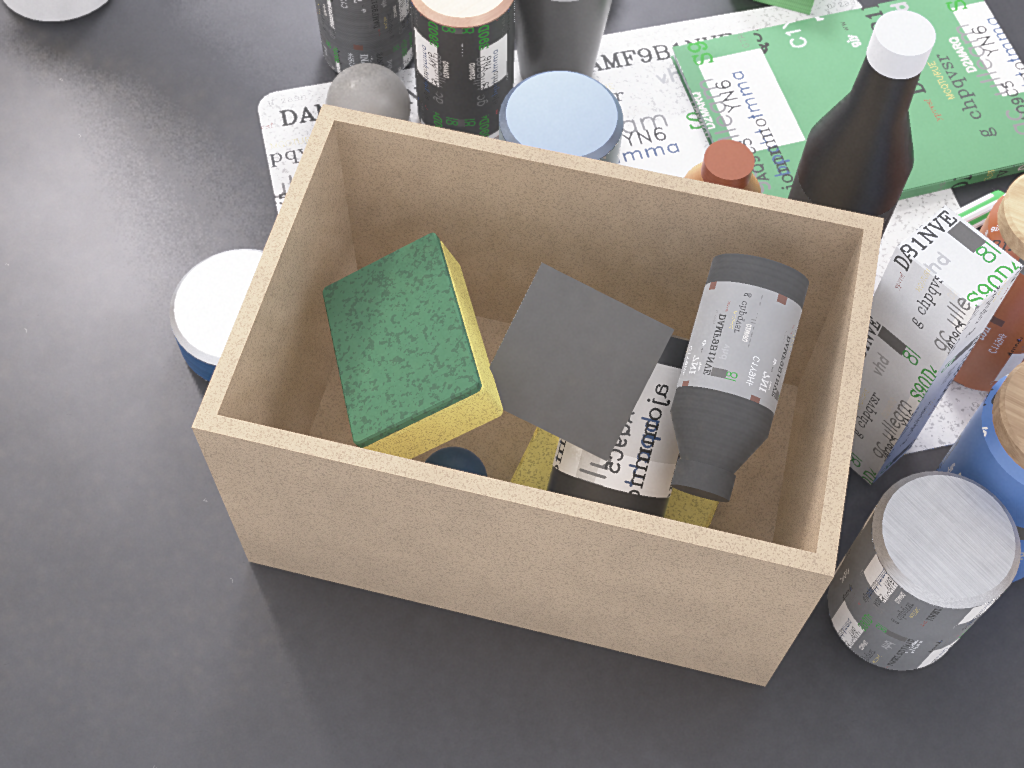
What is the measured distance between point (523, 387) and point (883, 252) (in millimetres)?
322

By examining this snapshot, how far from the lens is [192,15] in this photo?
3.213 feet

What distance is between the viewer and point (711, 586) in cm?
64.1

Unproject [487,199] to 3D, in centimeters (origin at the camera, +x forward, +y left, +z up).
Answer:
(74.5, 1.4, 10.2)

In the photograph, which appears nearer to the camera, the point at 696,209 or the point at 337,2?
the point at 696,209

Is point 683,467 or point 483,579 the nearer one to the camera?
point 683,467

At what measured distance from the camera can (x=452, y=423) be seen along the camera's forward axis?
66.8 centimetres

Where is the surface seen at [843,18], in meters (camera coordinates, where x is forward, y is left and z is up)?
(0.973, -0.239, 0.263)

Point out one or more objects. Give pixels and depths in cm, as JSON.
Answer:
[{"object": "bottle", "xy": [733, 370], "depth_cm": 65.8}, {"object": "box", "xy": [923, 332], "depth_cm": 67.4}]

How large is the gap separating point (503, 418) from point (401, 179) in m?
0.162

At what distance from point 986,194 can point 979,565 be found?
1.118 feet

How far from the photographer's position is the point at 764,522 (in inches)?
31.10

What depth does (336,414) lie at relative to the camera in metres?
0.820

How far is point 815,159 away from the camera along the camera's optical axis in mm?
744

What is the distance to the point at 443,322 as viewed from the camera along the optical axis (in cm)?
67.9

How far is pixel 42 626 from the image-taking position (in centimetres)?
75.7

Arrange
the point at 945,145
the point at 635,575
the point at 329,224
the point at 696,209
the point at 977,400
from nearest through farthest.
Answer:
1. the point at 635,575
2. the point at 696,209
3. the point at 329,224
4. the point at 977,400
5. the point at 945,145

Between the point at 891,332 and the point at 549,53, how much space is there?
33.1 centimetres
